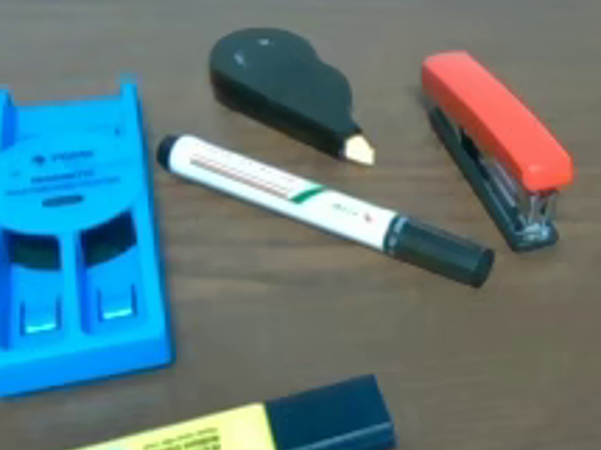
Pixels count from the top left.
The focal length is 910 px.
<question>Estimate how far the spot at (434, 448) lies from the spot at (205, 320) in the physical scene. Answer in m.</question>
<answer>Around 0.091 metres.</answer>
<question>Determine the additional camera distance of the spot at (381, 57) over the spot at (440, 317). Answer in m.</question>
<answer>Around 0.126 metres.</answer>
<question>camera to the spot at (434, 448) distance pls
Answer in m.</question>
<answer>Around 0.272 metres.</answer>
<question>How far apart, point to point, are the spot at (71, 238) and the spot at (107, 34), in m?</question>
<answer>Around 0.172 metres.</answer>
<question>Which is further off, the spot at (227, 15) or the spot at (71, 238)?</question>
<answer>The spot at (227, 15).</answer>
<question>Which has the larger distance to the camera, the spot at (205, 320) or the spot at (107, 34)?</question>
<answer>The spot at (107, 34).</answer>
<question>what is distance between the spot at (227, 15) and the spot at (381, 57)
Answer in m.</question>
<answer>Around 0.083 metres.</answer>
